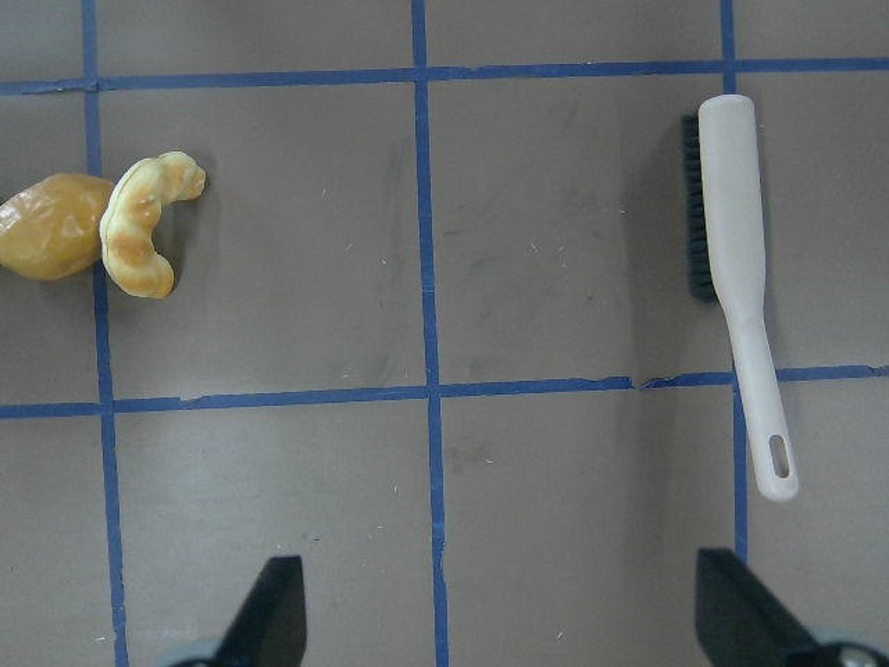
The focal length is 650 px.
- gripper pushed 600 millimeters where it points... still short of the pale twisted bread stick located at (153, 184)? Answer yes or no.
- No
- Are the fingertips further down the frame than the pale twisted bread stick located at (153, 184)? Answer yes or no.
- Yes
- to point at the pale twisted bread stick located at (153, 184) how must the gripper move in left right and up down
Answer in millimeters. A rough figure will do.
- 210 millimeters left, then 130 millimeters up
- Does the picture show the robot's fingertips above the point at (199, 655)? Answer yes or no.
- Yes
